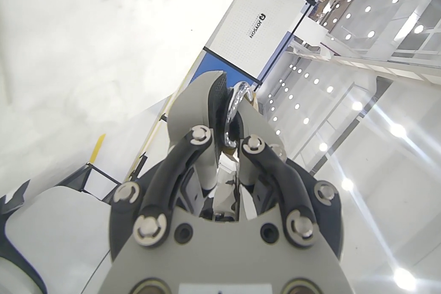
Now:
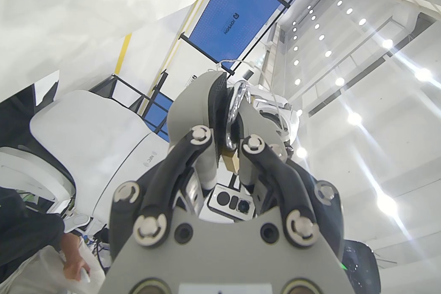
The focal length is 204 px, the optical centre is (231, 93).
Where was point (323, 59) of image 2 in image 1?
[302, 126]
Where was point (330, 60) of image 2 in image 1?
[309, 127]
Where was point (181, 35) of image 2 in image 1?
[161, 116]
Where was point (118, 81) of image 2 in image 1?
[92, 170]
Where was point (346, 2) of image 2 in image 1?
[311, 74]
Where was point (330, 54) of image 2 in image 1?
[308, 121]
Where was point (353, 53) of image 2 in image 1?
[329, 118]
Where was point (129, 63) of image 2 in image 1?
[106, 150]
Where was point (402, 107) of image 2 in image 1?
[389, 165]
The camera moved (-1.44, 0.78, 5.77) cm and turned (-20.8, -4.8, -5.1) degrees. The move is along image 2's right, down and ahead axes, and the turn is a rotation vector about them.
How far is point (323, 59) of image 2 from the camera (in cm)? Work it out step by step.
Same point in image 1: (302, 126)
Lens distortion: small
Without the rotation = (302, 126) rotated by (20.8, 4.8, 5.1) degrees = (322, 58)
Shift in x = 322 - 323 = -1 px, too small to triangulate
Estimated depth ~ 924.0 cm
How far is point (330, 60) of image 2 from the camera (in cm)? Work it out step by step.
Same point in image 1: (309, 127)
Lens distortion: small
Without the rotation = (309, 127) rotated by (20.8, 4.8, 5.1) degrees = (329, 60)
Shift in x = 329 - 330 = -1 px, too small to triangulate
Estimated depth ~ 890.4 cm
